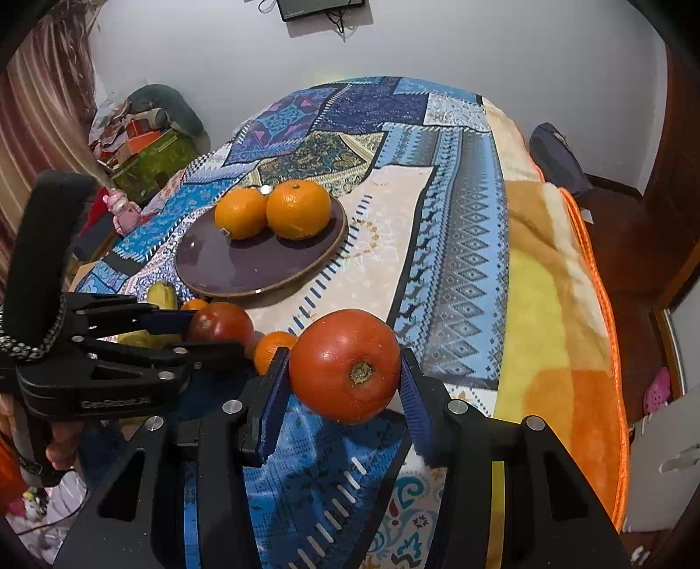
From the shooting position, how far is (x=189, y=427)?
0.069 metres

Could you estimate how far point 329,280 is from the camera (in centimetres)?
23.1

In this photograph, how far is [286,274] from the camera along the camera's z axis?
235mm

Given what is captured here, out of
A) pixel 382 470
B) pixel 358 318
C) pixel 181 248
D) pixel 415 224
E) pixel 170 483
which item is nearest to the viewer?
pixel 170 483

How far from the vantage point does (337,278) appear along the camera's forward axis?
0.761 feet

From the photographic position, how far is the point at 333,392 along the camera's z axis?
0.091 metres

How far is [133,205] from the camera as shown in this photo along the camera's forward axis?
2.666ft

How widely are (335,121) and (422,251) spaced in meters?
0.374

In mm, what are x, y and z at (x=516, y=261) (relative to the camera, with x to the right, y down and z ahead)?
(136, -23, 181)

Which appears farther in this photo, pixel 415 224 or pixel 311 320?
pixel 415 224

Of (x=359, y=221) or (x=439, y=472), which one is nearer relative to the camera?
(x=439, y=472)

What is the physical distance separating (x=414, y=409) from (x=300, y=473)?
0.101 meters

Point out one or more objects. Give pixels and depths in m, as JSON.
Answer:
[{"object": "brighter tomato", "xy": [344, 365], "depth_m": 0.092}, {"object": "purple plate", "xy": [245, 267], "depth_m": 0.261}]

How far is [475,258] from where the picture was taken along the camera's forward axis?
7.62 inches

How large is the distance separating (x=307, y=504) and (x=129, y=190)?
1.868 metres

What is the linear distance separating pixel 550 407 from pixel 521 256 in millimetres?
118

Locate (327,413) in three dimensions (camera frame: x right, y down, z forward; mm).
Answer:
(-6, 47, 95)

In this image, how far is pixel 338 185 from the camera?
336mm
